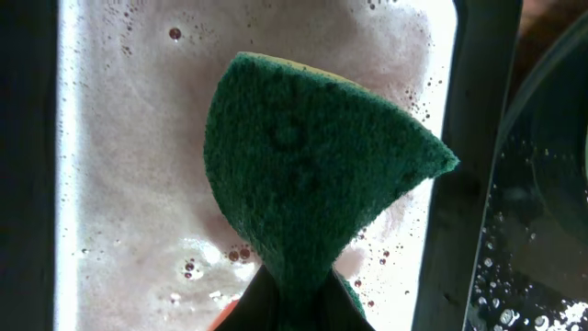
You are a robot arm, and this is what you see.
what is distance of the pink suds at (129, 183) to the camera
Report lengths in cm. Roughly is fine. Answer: About 13 centimeters
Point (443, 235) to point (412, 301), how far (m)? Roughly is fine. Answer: About 0.04 meters
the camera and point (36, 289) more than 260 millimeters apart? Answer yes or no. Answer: No
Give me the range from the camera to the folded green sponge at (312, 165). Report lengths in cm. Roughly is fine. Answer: About 7 centimeters
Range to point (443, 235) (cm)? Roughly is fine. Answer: About 15 centimeters
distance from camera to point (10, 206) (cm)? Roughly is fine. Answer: About 11 centimeters
